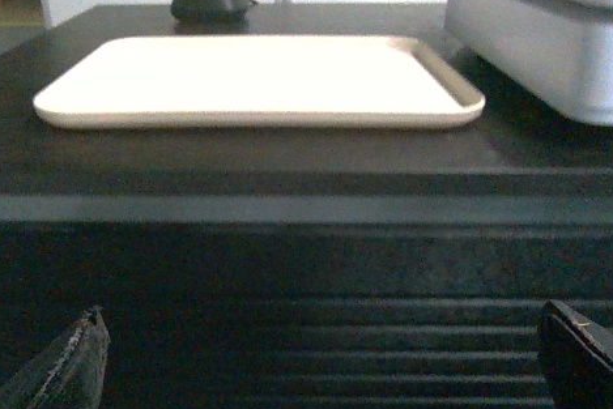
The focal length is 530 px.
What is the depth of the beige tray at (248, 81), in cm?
40.0
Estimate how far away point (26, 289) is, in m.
0.326
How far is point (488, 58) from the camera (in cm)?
42.6
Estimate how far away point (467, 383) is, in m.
0.354
